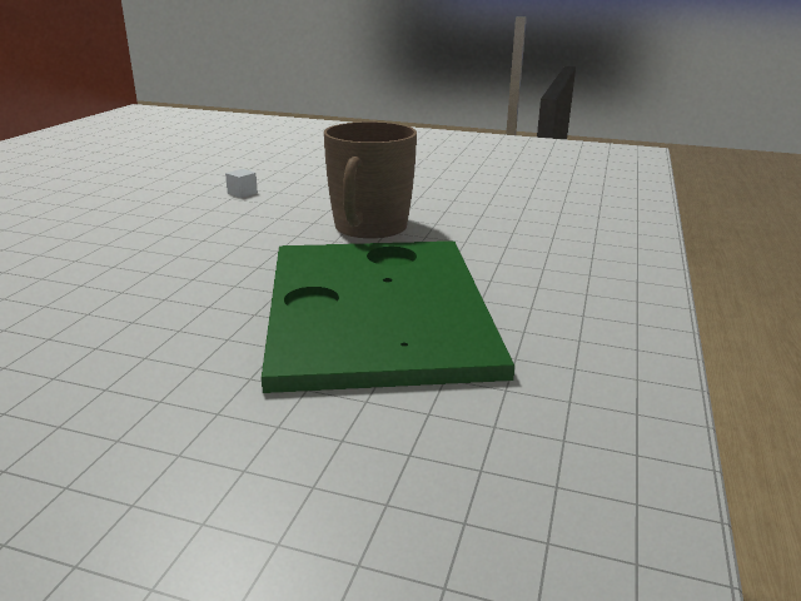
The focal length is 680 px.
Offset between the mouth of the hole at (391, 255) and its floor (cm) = 1
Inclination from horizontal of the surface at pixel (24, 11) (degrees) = 90
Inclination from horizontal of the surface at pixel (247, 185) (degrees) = 90
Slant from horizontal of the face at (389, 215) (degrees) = 82
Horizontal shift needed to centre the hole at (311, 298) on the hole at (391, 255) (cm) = 10
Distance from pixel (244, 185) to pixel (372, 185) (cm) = 20
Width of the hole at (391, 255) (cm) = 4
